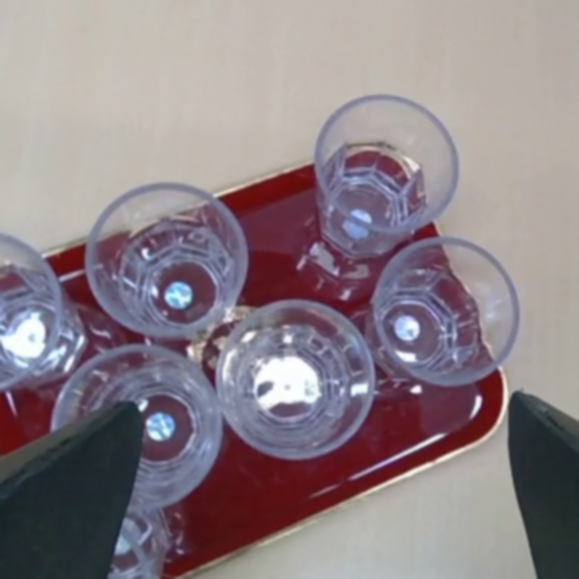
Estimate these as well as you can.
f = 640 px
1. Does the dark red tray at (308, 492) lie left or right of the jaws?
Left
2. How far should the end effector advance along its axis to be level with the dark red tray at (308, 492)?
Approx. 61mm
